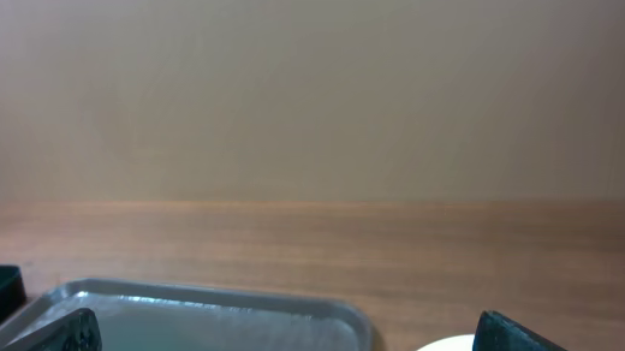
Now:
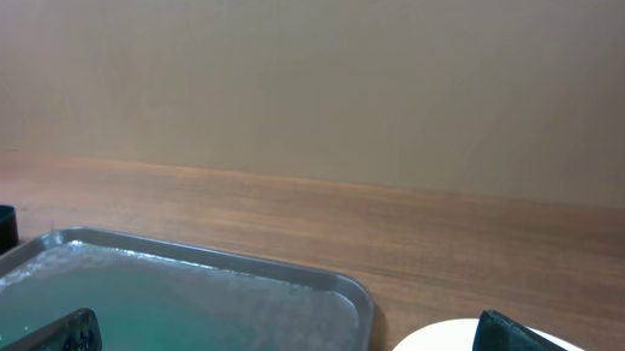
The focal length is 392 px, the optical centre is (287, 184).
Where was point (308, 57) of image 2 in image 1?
[286, 87]
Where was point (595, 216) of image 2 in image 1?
[579, 212]
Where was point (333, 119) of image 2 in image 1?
[318, 143]
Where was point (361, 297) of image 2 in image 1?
[358, 323]
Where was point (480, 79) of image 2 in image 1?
[453, 93]
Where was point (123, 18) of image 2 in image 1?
[105, 67]
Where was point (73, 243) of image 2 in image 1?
[80, 295]
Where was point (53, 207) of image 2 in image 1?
[57, 258]
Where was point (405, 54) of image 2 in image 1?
[379, 76]
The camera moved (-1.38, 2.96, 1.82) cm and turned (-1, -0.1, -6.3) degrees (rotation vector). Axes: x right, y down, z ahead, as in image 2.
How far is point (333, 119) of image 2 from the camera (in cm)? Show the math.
Same point in image 1: (318, 143)
Lens distortion: small
Without the rotation = (318, 143) rotated by (1, 0.1, 6.3) degrees = (323, 140)
Disparity in y = 140 - 119 = 21 px
Pixels from centre = 140 - 184 = -44 px
Depth = (focal length * move down - pixels from centre * move ahead) / disparity = (392 * 2.96 - (-44) * 1.82) / 21 = (1160.32 - (-80.08)) / 21 = 1240.4 / 21 = 59.1 cm
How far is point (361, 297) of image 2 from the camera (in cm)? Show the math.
Same point in image 1: (358, 323)
Lens distortion: small
Without the rotation = (358, 323) rotated by (1, 0.1, 6.3) degrees = (343, 322)
Disparity in y = 322 - 297 = 25 px
Pixels from centre = 322 - 184 = 138 px
Depth = (focal length * move down - pixels from centre * move ahead) / disparity = (392 * 2.96 - 138 * 1.82) / 25 = (1160.32 - 251.16) / 25 = 909.16 / 25 = 36.4 cm
